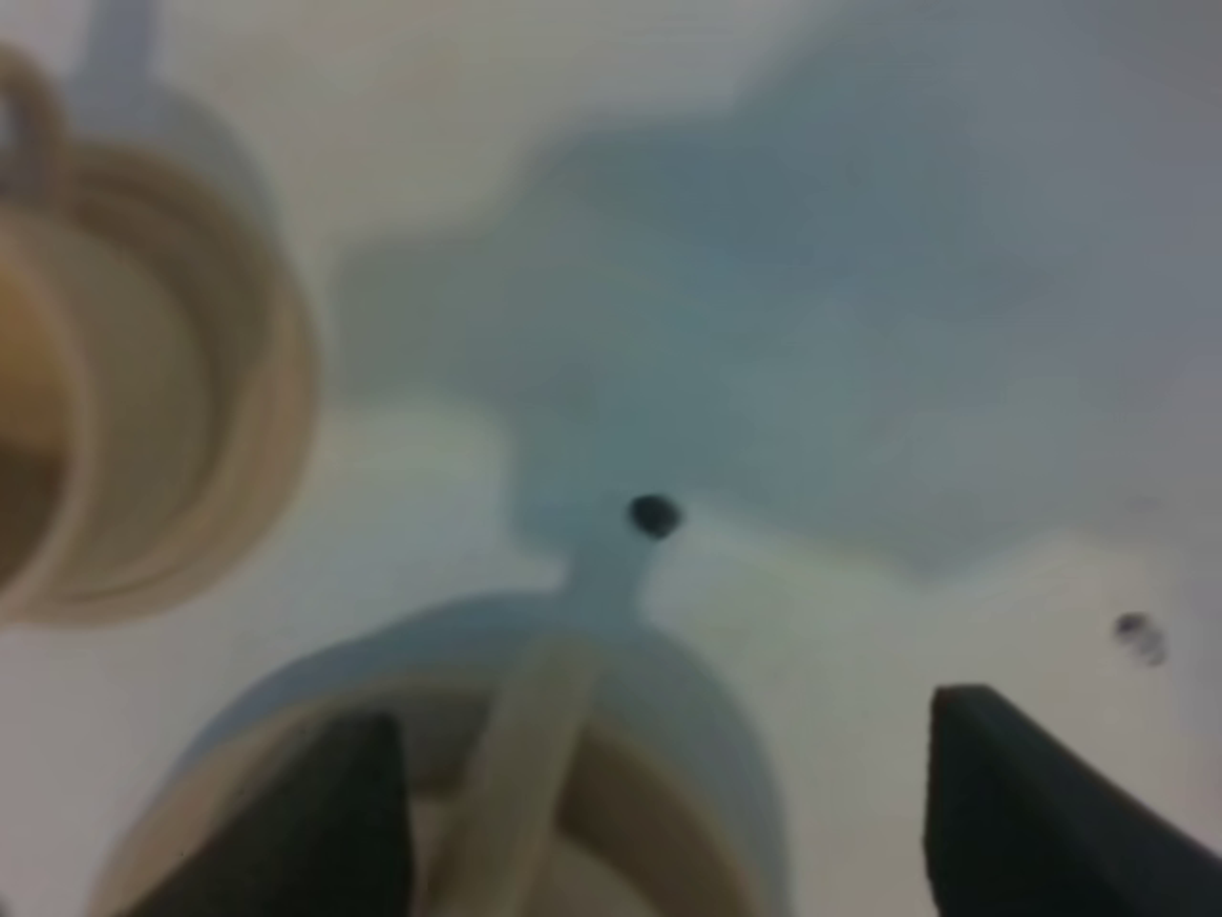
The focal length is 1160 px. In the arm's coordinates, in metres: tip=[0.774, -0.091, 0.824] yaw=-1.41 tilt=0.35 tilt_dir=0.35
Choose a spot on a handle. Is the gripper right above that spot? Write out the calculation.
Handle: at (526, 753)
Where the gripper would land: (645, 631)
Gap right in the image ~ -0.017 m
Gap up in the image ~ -0.016 m
Image right, in the arm's axes = (cos(yaw), sin(yaw)) = (cos(-1.41), sin(-1.41)) = (0.160, -0.987)
Image up, in the arm's axes = (-sin(yaw), cos(yaw)) = (0.987, 0.160)
Move = gap right * image right + gap up * image up = -0.017 * (0.160, -0.987) + (-0.016) * (0.987, 0.160) = (-0.019, 0.014) m
Target = tip + move = (0.774, -0.091) + (-0.019, 0.014) = (0.755, -0.077) m
Distance to move = sqrt((-0.019)**2 + 0.014**2) = 0.024 m
Lined up (within 0.02 m)? 0.024 >= 0.02, so no
